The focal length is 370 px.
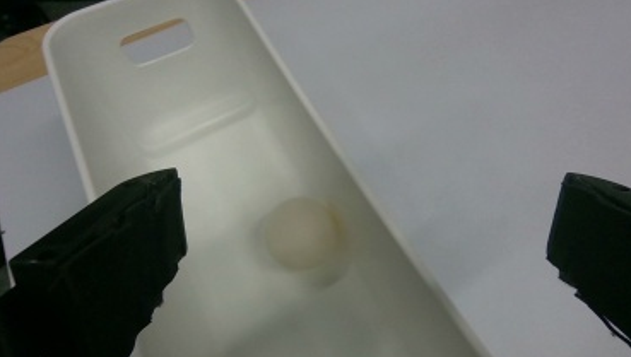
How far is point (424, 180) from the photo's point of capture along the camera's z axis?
0.808 feet

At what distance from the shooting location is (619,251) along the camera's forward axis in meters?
0.066

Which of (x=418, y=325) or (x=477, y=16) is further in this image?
(x=477, y=16)

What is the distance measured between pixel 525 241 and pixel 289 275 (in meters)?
0.146

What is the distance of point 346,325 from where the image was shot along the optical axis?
20.7cm

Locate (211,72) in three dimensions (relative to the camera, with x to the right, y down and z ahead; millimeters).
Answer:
(-71, -73, 257)

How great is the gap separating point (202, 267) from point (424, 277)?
14.9 centimetres

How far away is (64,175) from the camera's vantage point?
265 mm

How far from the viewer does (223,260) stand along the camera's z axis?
0.229m

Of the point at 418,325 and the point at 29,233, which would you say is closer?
the point at 418,325

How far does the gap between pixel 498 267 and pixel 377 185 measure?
8.9 centimetres

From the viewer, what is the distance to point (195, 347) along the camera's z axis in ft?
0.673

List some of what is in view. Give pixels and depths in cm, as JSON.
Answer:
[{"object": "white bin", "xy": [226, 128], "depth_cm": 27.2}]

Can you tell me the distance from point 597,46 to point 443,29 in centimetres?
12.5

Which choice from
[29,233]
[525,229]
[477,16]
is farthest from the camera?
[477,16]

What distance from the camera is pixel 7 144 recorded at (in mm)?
280

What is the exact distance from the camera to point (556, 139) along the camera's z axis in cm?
25.4

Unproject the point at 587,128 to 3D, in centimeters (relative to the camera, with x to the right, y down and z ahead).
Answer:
(19.6, -3.6, 25.6)
